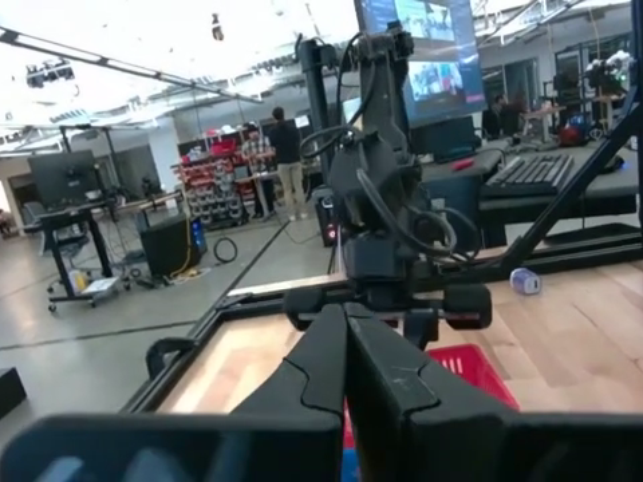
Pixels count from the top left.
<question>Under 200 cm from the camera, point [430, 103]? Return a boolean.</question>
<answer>true</answer>
